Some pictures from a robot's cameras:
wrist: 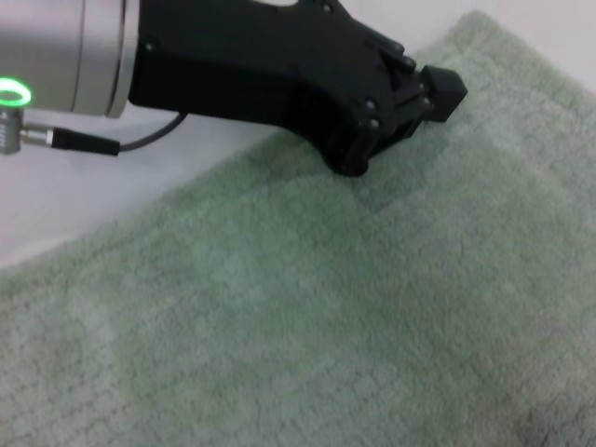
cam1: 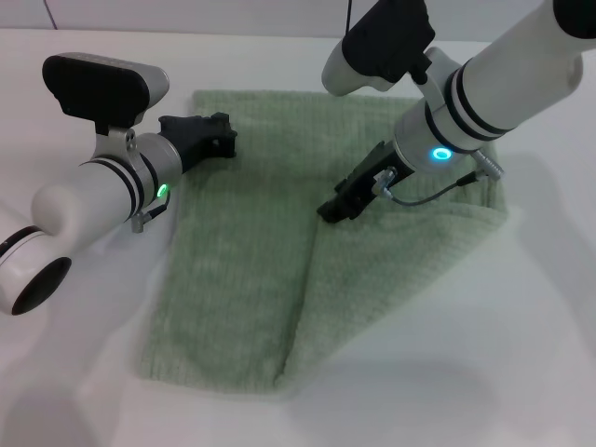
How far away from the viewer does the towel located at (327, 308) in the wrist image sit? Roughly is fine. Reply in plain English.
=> The towel located at (327, 308) in the wrist image has a depth from the camera of 228 mm.
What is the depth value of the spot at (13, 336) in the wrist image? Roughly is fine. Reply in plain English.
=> The z-distance from the camera to the spot at (13, 336) in the wrist image is 226 mm.
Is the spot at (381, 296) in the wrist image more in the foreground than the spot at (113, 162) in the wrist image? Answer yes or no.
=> yes
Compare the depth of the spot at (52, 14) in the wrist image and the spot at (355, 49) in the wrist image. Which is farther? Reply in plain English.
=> Of the spot at (52, 14) in the wrist image and the spot at (355, 49) in the wrist image, the one with the larger depth is the spot at (355, 49) in the wrist image.
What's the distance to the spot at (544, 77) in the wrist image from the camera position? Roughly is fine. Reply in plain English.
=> Looking through the camera, the spot at (544, 77) in the wrist image is about 283 mm away.
